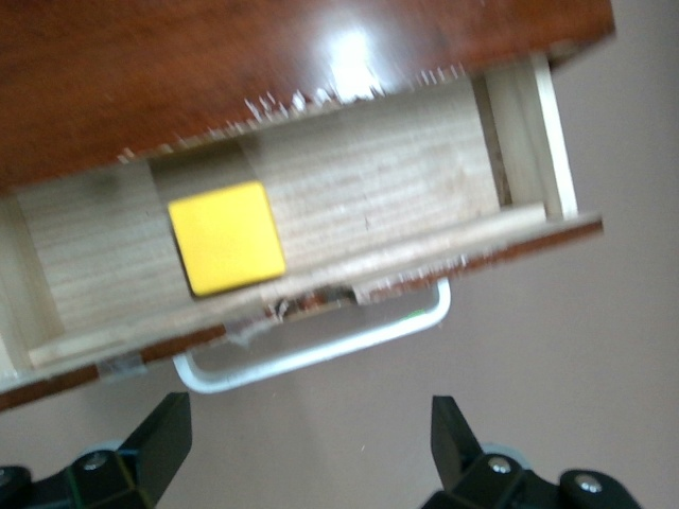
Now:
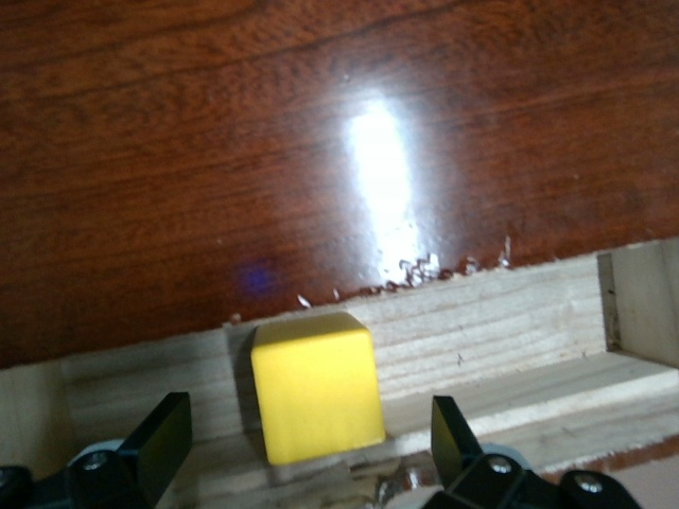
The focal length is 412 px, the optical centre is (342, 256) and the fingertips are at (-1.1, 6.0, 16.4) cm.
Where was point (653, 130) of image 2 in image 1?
out of view
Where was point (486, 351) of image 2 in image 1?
[390, 217]
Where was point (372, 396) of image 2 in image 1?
[271, 236]
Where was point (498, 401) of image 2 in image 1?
[391, 246]
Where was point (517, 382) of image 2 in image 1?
[414, 234]
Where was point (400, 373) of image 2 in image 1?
[316, 239]
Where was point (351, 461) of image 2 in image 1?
[264, 293]
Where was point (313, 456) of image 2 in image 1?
[228, 284]
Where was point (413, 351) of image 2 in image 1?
[325, 220]
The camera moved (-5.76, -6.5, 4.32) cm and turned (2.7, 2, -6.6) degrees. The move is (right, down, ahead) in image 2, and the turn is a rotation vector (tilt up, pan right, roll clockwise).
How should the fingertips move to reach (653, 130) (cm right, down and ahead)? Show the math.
In image 1: out of view, so can't triangulate
Depth by eye ≈ 15.0 cm
Right of the camera ≈ 11.5 cm
Down from the camera ≈ -4.6 cm
Offset = (right, down, depth) − fingertips = (11.5, -4.6, 15.0) − (-1.1, 6.0, 16.4) = (12.6, -10.6, -1.4) cm
Between the fingers? no
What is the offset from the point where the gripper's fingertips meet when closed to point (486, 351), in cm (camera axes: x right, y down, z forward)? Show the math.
In image 1: (390, 217)
Lens distortion: small
Corrected for the turn = (390, 217) rotated by (-2.7, -2, 6.6) degrees = (378, 241)
Disparity in y = 241 − 351 = -110 px
Pixels from centre = 241 − 256 = -15 px
Depth = (focal length × move down − pixels from centre × move ahead) / disparity = (412 × (-6.5) − (-15) × 4.32) / (-110) = (-2678 − (-64.8)) / (-110) = -2613.2 / (-110) = 23.8 cm
Right of the camera = (x − centre x) × depth / focal length = (486 − 342) × 23.8 / 412 = 8.3 cm
Down from the camera = (y − centre y) × depth / focal length = (351 − 256) × 23.8 / 412 = 5.5 cm
Offset = (right, down, depth) − fingertips = (8.3, 5.5, 23.8) − (-1.1, 6.0, 16.4) = (9.4, -0.5, 7.4) cm
Between the fingers? no
